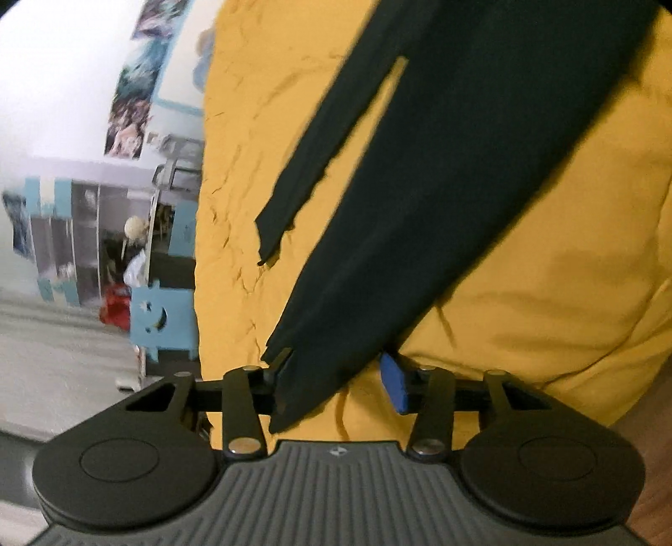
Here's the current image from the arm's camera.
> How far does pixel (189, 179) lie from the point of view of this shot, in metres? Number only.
1.729
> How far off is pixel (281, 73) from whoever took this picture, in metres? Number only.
0.509
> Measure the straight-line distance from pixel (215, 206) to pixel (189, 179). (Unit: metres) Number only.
1.391
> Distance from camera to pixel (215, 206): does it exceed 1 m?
No
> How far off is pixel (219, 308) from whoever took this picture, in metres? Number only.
0.474
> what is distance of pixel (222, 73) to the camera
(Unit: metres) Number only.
0.964
